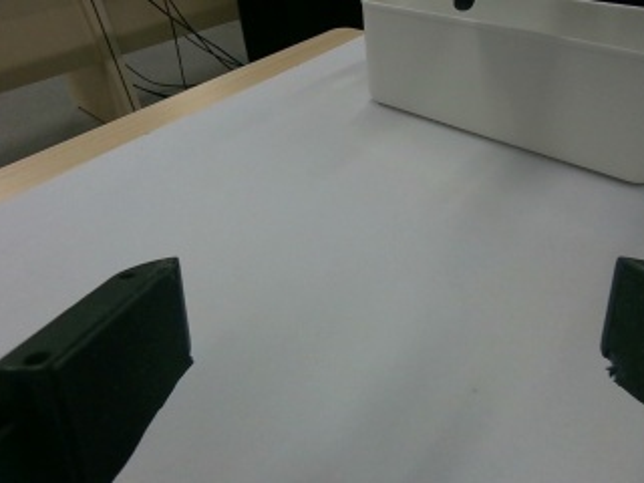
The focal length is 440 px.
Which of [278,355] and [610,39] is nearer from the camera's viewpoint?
[278,355]

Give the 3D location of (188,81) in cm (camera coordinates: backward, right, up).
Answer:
(-201.0, -59.4, 71.7)

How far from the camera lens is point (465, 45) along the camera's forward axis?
1.082 ft

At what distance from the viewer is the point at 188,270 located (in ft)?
0.924

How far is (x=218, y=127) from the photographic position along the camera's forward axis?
42.0 cm

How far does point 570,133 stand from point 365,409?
10.09 inches

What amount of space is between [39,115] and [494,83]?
2.156m

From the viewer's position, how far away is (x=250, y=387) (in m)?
0.217

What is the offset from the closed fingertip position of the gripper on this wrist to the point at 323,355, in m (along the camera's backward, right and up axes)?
(-0.116, -0.019, -0.052)

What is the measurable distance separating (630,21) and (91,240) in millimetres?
437

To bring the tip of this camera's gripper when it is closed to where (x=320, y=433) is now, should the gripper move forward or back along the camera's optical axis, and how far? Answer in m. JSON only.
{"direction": "forward", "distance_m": 0.085}

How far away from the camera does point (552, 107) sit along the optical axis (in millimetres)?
311

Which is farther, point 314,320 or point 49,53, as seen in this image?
point 49,53

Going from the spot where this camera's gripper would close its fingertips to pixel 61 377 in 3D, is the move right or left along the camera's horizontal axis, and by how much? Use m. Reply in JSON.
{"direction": "left", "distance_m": 0.053}

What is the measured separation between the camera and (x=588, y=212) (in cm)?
29.3

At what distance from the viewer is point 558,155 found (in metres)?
0.330

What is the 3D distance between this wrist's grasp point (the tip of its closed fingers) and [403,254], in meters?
0.168

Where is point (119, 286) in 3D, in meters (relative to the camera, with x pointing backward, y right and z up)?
(-0.079, -0.035, -0.008)

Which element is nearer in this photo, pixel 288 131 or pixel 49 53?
pixel 288 131

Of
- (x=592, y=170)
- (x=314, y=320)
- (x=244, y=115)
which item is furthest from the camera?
(x=244, y=115)

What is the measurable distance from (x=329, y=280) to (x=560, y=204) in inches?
7.05

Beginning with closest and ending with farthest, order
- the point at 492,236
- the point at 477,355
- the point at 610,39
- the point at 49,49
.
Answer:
the point at 477,355 < the point at 492,236 < the point at 610,39 < the point at 49,49

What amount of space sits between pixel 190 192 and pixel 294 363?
0.178m

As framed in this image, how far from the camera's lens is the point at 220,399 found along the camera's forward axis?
0.214 meters

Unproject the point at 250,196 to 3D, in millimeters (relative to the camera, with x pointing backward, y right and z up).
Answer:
(-335, -53, 34)

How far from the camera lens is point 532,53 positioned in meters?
0.300

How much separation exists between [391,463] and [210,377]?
9.8 centimetres
